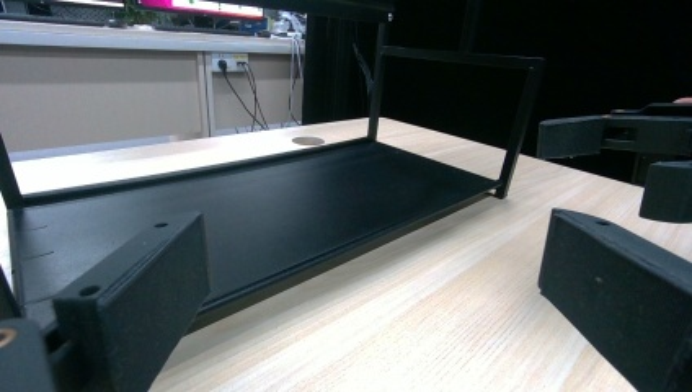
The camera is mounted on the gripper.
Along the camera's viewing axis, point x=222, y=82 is 1.77 m out.
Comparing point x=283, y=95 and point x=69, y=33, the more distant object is point x=283, y=95.
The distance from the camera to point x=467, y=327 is 0.24 m.
